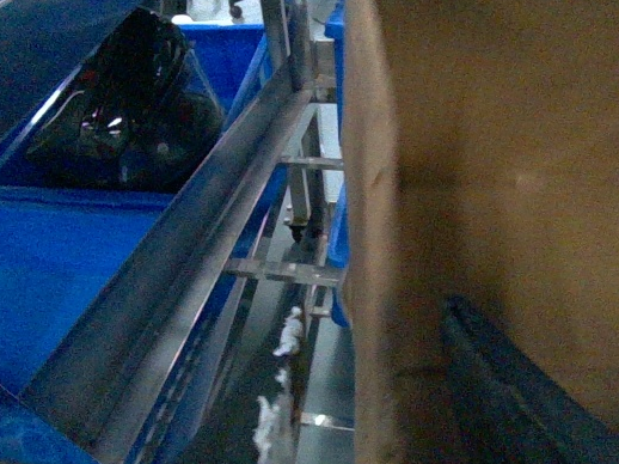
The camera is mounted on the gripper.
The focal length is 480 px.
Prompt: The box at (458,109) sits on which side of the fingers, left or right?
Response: right

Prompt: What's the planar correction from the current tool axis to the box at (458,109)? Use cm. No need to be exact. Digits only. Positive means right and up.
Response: (7, -3)

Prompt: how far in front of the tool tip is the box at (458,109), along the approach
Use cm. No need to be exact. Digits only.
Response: 21

